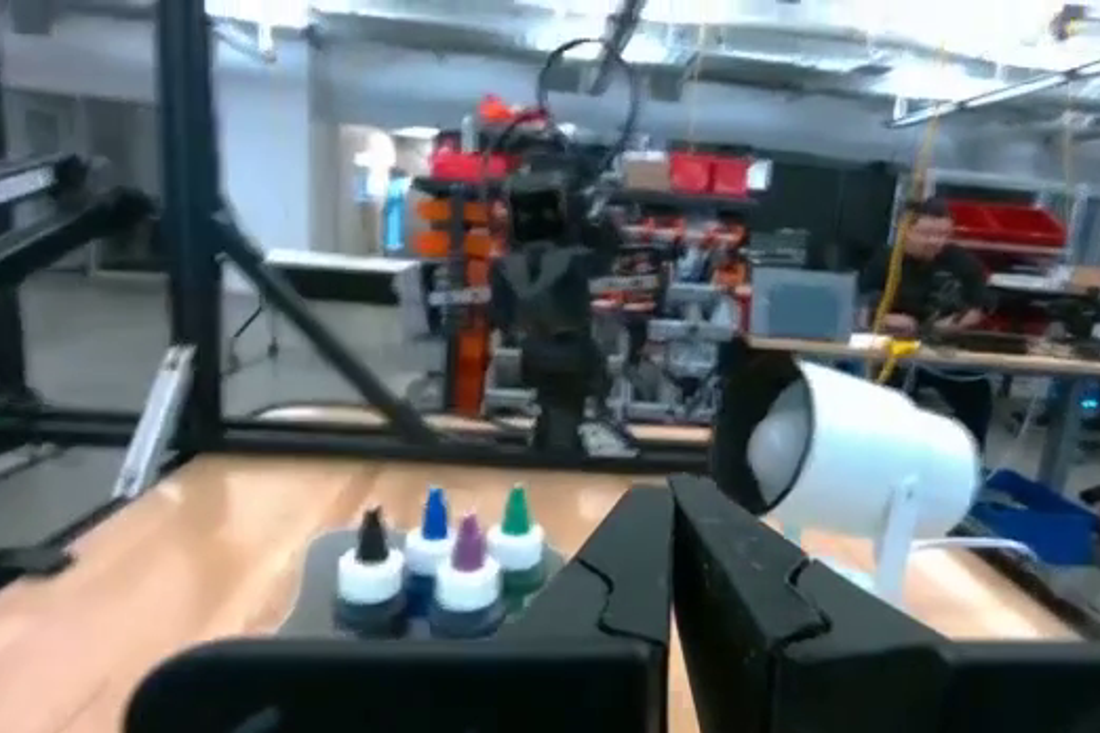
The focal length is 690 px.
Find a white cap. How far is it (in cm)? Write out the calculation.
Location: (367, 580)
Opposite edges: (338, 576), (401, 576)
Size in pixels = 401 − 338 = 63 px
Real size ≈ 2.7 cm
Distance = focal length × real size / size in pixels = 690 × 2.7 / 63 = 29.6 cm
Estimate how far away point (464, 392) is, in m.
2.556
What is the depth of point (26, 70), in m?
4.104
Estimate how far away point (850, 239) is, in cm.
471.5
